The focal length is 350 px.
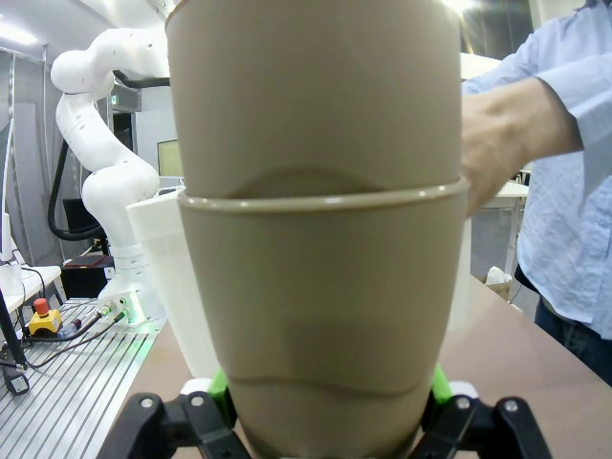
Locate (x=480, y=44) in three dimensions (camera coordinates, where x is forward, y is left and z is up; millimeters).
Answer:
(4940, -3159, 3564)

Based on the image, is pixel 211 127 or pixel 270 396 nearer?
pixel 211 127

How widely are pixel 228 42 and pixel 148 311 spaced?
0.851 metres

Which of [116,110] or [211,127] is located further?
[116,110]

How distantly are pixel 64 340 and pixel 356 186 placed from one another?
0.887m

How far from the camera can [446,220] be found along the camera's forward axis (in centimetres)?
7.7

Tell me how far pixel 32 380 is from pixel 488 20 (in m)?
7.181

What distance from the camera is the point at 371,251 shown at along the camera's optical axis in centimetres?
7.2

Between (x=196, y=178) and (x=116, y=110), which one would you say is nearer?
(x=196, y=178)

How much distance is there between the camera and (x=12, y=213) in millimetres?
2693

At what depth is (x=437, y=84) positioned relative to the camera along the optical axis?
0.068m

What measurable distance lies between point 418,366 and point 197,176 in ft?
0.259

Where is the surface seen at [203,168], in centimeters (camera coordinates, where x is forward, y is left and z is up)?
(7.6, 2.4, 1.7)

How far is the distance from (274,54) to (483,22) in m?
6.921

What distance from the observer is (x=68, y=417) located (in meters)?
0.458

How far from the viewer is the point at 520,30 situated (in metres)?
4.656

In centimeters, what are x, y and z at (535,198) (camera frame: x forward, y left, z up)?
(53.1, -42.1, 7.8)

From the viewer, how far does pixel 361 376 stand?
0.277 feet

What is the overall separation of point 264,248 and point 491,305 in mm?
590

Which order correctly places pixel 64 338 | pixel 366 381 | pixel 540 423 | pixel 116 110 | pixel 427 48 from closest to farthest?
1. pixel 427 48
2. pixel 366 381
3. pixel 540 423
4. pixel 64 338
5. pixel 116 110

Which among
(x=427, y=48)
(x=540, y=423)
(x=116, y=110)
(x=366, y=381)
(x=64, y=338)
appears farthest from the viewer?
(x=116, y=110)

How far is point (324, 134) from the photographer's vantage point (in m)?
0.066

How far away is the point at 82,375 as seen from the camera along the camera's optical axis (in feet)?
1.901
